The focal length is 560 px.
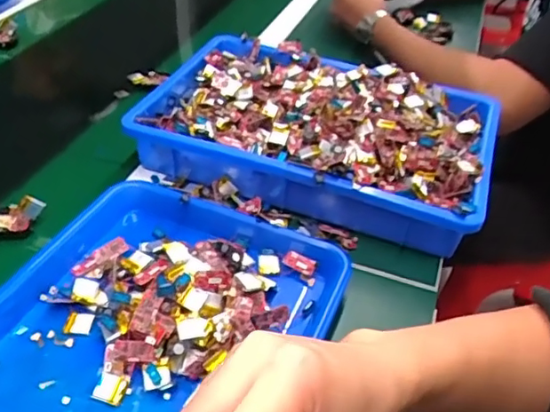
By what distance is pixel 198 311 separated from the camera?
442 millimetres

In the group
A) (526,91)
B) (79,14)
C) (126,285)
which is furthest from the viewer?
(79,14)

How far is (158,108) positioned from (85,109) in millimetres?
778

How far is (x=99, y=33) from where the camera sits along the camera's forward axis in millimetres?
1143

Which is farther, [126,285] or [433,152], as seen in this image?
[433,152]

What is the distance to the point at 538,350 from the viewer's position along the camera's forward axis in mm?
364

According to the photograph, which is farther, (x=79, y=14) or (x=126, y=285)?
(x=79, y=14)

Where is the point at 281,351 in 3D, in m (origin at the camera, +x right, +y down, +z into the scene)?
(0.003, 0.063, 0.242)

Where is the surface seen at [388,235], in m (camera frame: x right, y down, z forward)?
(0.110, 0.029, 0.542)

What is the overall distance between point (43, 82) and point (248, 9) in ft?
1.610

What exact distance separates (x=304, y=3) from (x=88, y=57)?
1.537 ft

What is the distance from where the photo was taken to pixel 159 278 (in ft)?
1.512

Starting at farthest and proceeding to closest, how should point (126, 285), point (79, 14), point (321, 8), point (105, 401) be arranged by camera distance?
point (79, 14) → point (321, 8) → point (126, 285) → point (105, 401)

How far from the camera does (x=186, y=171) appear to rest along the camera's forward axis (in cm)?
59.4

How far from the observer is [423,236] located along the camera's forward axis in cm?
52.7

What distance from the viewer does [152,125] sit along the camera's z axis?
0.570m

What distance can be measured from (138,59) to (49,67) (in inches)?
7.35

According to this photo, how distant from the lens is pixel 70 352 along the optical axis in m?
0.434

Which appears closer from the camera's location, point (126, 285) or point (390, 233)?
point (126, 285)

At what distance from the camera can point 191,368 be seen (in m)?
0.412

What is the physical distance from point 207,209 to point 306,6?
28.85 inches

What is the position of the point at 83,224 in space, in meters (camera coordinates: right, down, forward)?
(-0.180, 0.017, 0.528)

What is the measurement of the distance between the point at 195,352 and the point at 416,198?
242 millimetres
